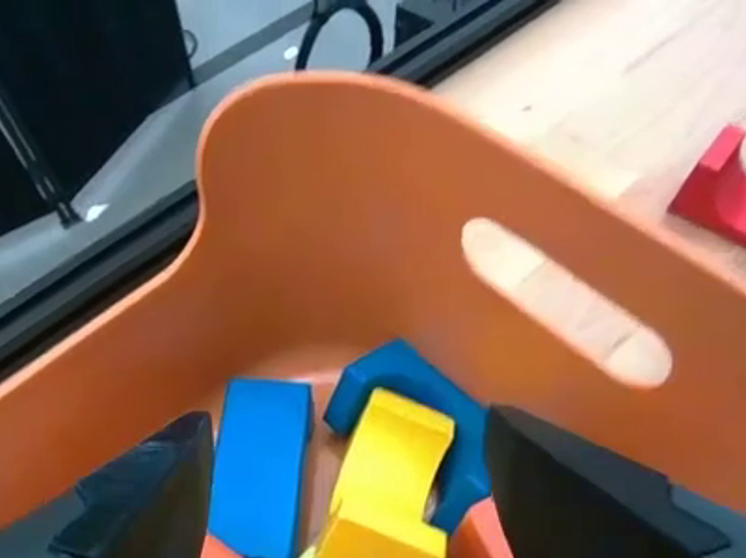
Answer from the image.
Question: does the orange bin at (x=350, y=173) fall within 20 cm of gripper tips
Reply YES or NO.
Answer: YES

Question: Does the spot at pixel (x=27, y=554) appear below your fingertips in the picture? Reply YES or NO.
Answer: YES

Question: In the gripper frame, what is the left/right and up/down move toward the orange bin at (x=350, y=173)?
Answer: right by 0.7 cm, up by 4.2 cm

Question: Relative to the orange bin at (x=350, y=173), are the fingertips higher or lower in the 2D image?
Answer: lower

